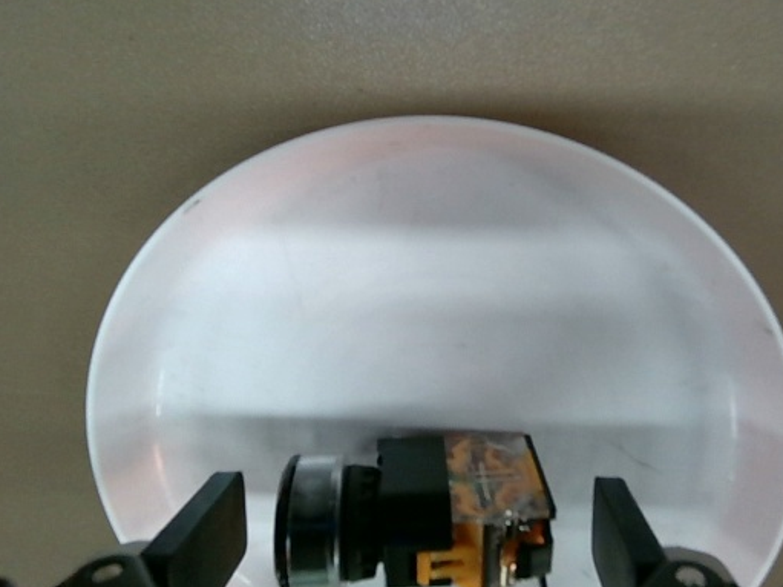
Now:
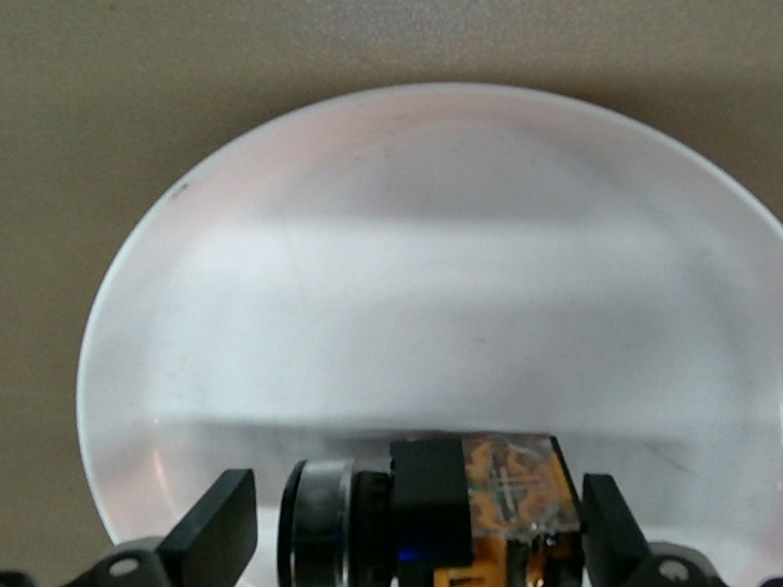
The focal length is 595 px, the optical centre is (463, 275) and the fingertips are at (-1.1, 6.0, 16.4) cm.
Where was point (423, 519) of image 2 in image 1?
[408, 507]
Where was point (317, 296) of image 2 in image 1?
[312, 303]
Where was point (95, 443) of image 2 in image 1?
[101, 439]
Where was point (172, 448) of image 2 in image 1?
[171, 444]
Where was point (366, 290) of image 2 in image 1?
[358, 298]
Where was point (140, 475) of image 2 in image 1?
[142, 469]
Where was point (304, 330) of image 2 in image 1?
[299, 333]
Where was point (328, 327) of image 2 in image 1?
[322, 330]
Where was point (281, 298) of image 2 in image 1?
[278, 304]
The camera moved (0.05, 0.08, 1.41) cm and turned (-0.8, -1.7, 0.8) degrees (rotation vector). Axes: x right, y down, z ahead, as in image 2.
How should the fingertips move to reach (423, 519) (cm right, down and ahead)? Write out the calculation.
Match in image 1: (408, 507)
Lens distortion: small
With the camera's turn undone = (408, 507) rotated by (0.8, 1.7, -0.8) degrees = (429, 498)
Parallax in y = 498 - 519 = -21 px
Pixels from centre = 498 - 275 = 223 px
Depth = (focal length × move down - pixels from centre × move ahead) / parallax = (595 × 0.08 - 223 × 1.41) / (-21) = (47.6 - 314.43) / (-21) = -266.83 / (-21) = 12.7 cm
Right of the camera = (x - centre x) × depth / focal length = (423 - 463) × 12.7 / 595 = -0.9 cm
Down from the camera = (y - centre y) × depth / focal length = (519 - 275) × 12.7 / 595 = 5.2 cm
From the fingertips = (right, down, depth) - fingertips = (-0.9, 5.2, 12.7) - (-1.1, 6.0, 16.4) = (0.2, -0.8, -3.7) cm
Between the fingers? maybe
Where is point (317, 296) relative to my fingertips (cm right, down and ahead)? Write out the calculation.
Match in image 1: (312, 303)
Lens distortion: small
With the camera's turn undone = (312, 303) rotated by (0.8, 1.7, -0.8) degrees = (331, 296)
Parallax in x = 331 - 317 = 14 px
Pixels from centre = 331 - 463 = -132 px
Depth = (focal length × move right - pixels from centre × move ahead) / parallax = (595 × 0.05 - (-132) × 1.41) / 14 = (29.75 - (-186.12)) / 14 = 215.87 / 14 = 15.4 cm
Right of the camera = (x - centre x) × depth / focal length = (317 - 463) × 15.4 / 595 = -3.8 cm
Down from the camera = (y - centre y) × depth / focal length = (296 - 275) × 15.4 / 595 = 0.5 cm
From the fingertips = (right, down, depth) - fingertips = (-3.8, 0.5, 15.4) - (-1.1, 6.0, 16.4) = (-2.7, -5.5, -1.0) cm
Between the fingers? no
